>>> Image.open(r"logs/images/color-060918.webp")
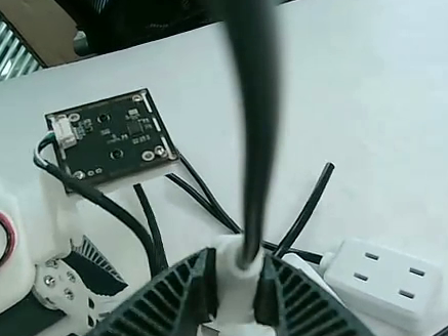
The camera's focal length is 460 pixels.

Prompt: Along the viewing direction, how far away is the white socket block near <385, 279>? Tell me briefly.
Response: I'd estimate 21.1 cm.

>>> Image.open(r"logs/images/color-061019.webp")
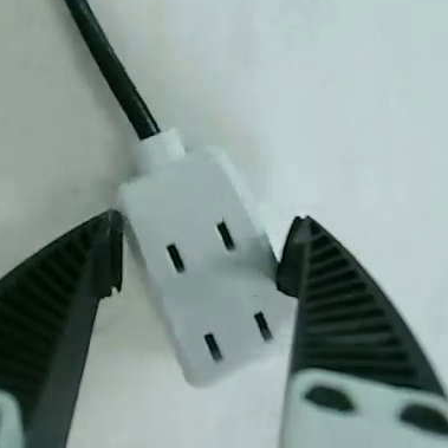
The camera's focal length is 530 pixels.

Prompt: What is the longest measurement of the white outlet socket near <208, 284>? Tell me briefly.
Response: It's 5.7 cm long.

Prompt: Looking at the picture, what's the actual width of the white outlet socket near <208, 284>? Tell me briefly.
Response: Roughly 3.1 cm.

